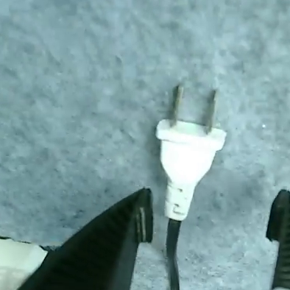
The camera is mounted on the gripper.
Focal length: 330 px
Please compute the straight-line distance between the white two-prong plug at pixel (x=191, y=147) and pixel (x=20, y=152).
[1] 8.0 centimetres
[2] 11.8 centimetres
1

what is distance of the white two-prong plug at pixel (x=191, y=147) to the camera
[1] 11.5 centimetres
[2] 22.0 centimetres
1

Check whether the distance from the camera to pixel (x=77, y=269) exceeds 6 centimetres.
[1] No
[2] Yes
2

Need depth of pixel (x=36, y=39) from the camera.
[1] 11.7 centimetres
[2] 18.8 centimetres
1

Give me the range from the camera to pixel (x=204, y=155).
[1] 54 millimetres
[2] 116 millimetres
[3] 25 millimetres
2

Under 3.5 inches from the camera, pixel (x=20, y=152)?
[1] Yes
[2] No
2

